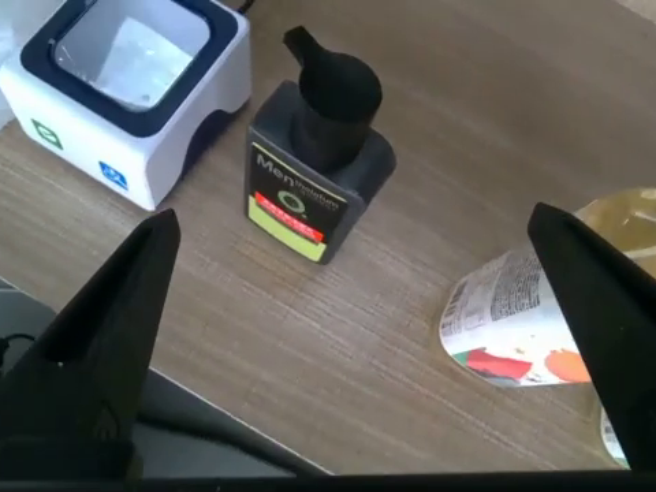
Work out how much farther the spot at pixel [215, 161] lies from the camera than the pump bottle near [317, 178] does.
0.093 m.
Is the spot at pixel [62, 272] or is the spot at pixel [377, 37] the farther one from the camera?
The spot at pixel [377, 37].
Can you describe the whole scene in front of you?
You are looking down at a brown wood-grain surface, with your two black gripper fingers reaching in from the left and right. A dark bottle with a black top stands near the upper middle, and a white device with a dark-rimmed opening sits at the upper left. On the right, a container with fruit pictures on its label is partly hidden behind one of your fingers.
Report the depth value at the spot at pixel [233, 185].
0.292 m.
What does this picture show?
A dark Mentholatum Men bottle stands on a wooden surface between your open black gripper fingers, with a white device and a container with a printed label nearby.
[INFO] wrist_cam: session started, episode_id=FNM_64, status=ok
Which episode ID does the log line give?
The episode ID is FNM_64.
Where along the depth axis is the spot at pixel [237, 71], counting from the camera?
0.266 m.
